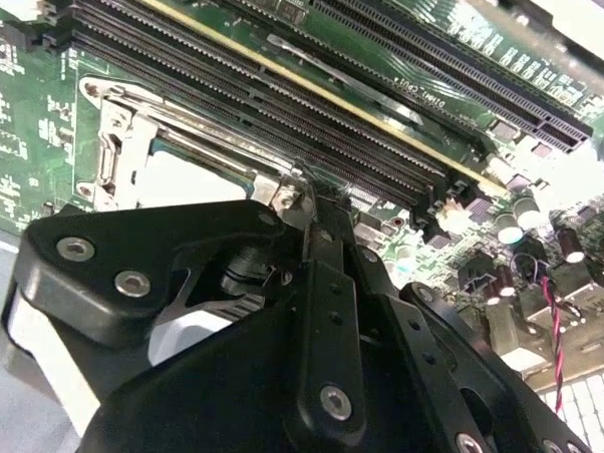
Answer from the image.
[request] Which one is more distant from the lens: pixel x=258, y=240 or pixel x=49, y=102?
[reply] pixel x=49, y=102
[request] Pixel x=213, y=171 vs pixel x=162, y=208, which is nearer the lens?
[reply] pixel x=162, y=208
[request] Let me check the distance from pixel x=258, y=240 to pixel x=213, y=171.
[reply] 0.057 m
